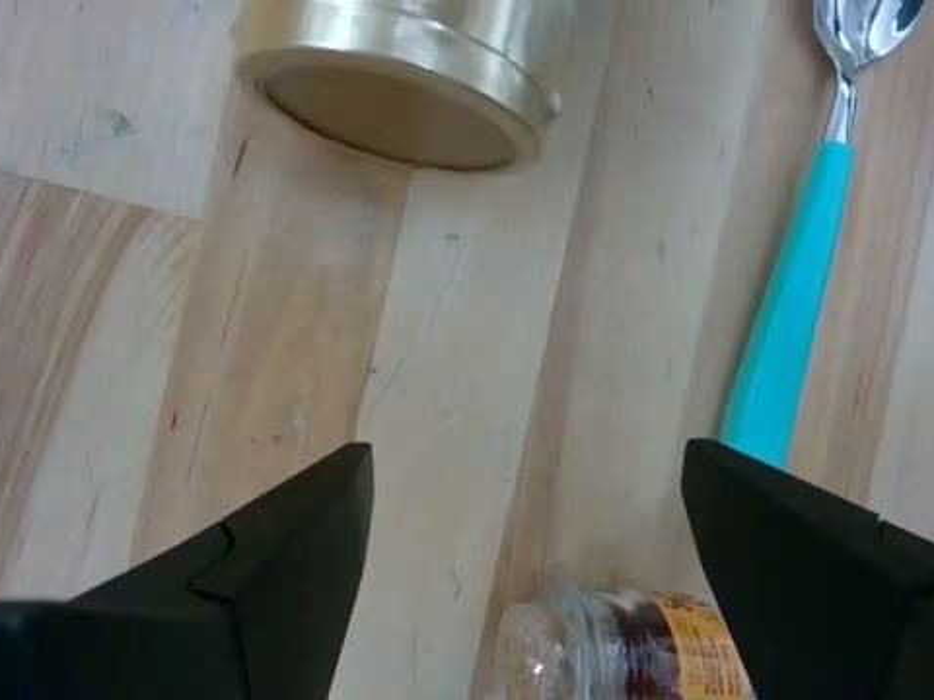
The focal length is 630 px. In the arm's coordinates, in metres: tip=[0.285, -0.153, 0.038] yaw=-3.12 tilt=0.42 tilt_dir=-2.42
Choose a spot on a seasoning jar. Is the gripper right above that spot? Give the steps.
Seasoning jar: at (596, 644)
Spot straight below the gripper: (448, 416)
Error right in the picture ≈ 0.025 m
Error up in the picture ≈ -0.049 m
Picture right, in the arm's axes = (cos(yaw), sin(yaw)) = (cos(-3.12), sin(-3.12)) = (-1.000, -0.022)
Picture up, in the arm's axes = (-sin(yaw), cos(yaw)) = (0.022, -1.000)
Move = error right * picture right + error up * picture up = 0.025 * (-1.000, -0.022) + (-0.049) * (0.022, -1.000) = (-0.026, 0.048) m
Goal = tip + move = (0.285, -0.153) + (-0.026, 0.048) = (0.259, -0.105) m
Distance to move = sqrt((-0.026)^2 + 0.048^2) = 0.055 m
Lined up (within 0.02 m)? 0.055 >= 0.02, so no
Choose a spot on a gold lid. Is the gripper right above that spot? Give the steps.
Gold lid: at (394, 84)
Spot straight below the gripper: (448, 416)
Error right in the picture ≈ -0.018 m
Error up in the picture ≈ 0.070 m
Picture right, in the arm's axes = (cos(yaw), sin(yaw)) = (cos(-3.12), sin(-3.12)) = (-1.000, -0.022)
Picture up, in the arm's axes = (-sin(yaw), cos(yaw)) = (0.022, -1.000)
Move = error right * picture right + error up * picture up = -0.018 * (-1.000, -0.022) + 0.070 * (0.022, -1.000) = (0.020, -0.070) m
Goal = tip + move = (0.285, -0.153) + (0.020, -0.070) = (0.305, -0.223) m
Distance to move = sqrt(0.020^2 + (-0.070)^2) = 0.073 m
Lined up (within 0.02 m)? 0.073 >= 0.02, so no
